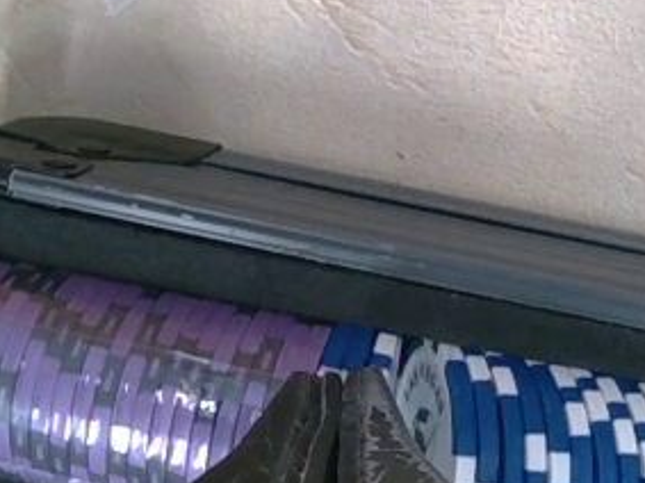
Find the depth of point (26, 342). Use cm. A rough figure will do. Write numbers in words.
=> sixteen centimetres
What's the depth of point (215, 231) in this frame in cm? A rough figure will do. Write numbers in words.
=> sixteen centimetres
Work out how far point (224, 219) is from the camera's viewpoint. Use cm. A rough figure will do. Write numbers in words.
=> sixteen centimetres
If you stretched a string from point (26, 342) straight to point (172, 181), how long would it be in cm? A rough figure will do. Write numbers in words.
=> four centimetres
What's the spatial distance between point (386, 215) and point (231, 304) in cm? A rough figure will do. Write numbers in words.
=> three centimetres
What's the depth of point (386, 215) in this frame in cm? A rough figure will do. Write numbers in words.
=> eighteen centimetres
